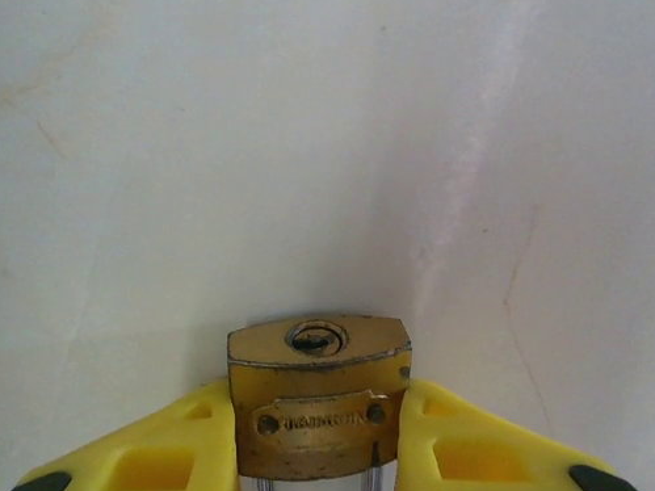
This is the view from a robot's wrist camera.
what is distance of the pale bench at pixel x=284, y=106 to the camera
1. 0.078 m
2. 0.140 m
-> 1
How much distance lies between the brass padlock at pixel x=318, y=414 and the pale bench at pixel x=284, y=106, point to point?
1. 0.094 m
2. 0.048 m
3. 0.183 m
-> 2
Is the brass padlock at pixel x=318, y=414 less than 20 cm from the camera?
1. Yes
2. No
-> 1
